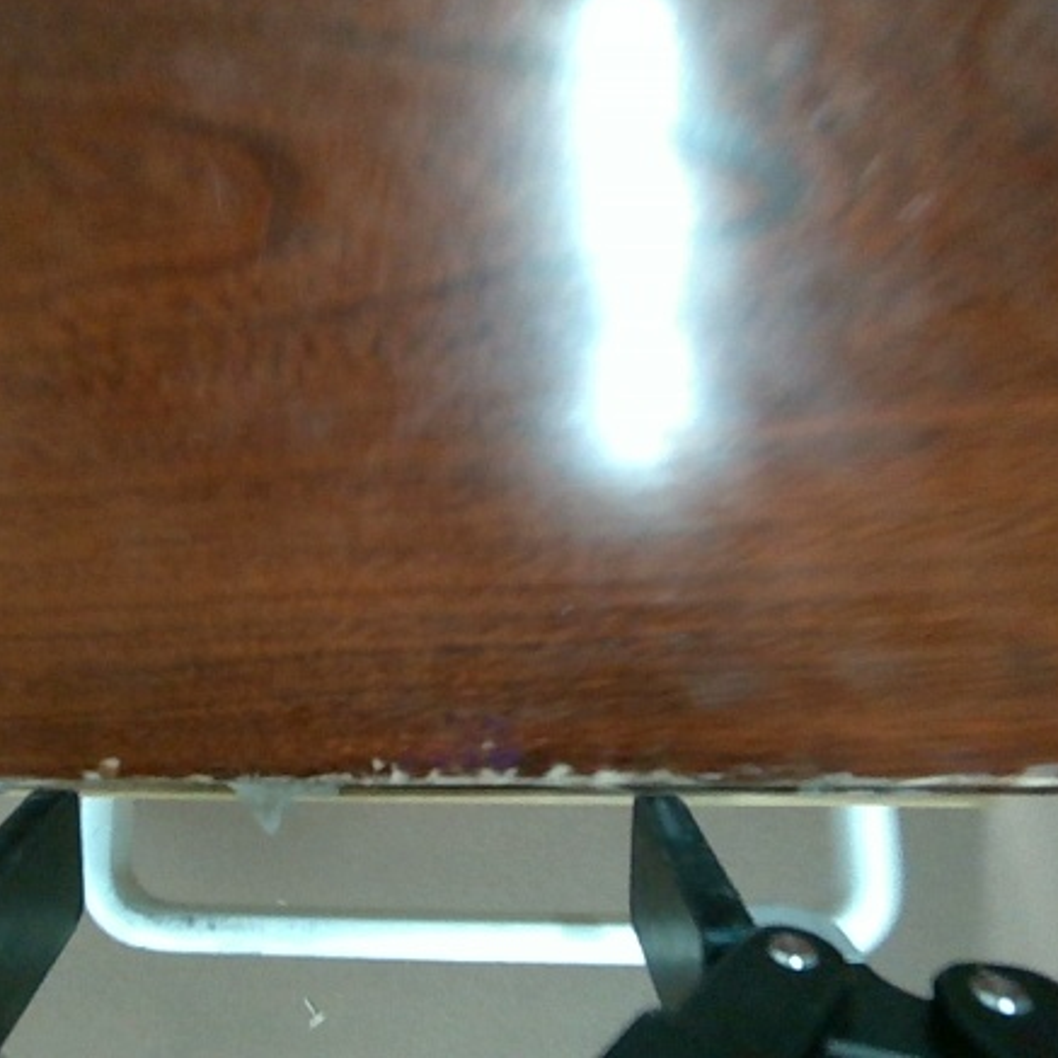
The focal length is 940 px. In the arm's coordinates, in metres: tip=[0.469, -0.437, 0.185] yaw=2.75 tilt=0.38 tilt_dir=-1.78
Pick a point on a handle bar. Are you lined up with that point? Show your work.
Handle bar: at (480, 933)
Going straight down, the gripper lands at: (429, 801)
Offset right in the picture ≈ 0.020 m
Offset up in the picture ≈ -0.022 m
Picture right, in the arm's axes = (cos(yaw), sin(yaw)) = (cos(2.75), sin(2.75)) = (-0.924, 0.382)
Picture up, in the arm's axes = (-sin(yaw), cos(yaw)) = (-0.382, -0.924)
Move = offset right × picture right + offset up × picture up = 0.020 × (-0.924, 0.382) + (-0.022) × (-0.382, -0.924) = (-0.010, 0.028) m
New position = tip + move = (0.469, -0.437) + (-0.010, 0.028) = (0.459, -0.409) m
Distance to move = √((-0.010)² + 0.028²) = 0.030 m
Lined up (within 0.02 m)? 0.030 ≥ 0.02, so no
